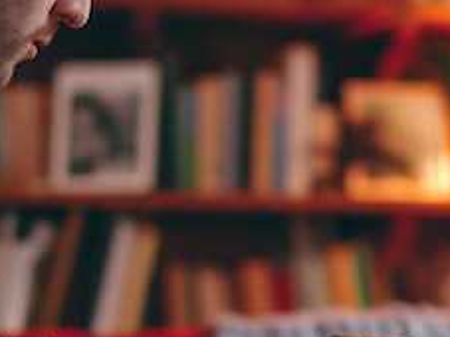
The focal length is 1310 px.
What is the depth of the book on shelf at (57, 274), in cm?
291.8
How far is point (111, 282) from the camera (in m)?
2.94
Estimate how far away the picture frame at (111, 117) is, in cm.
293.9
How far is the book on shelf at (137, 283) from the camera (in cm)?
297.1
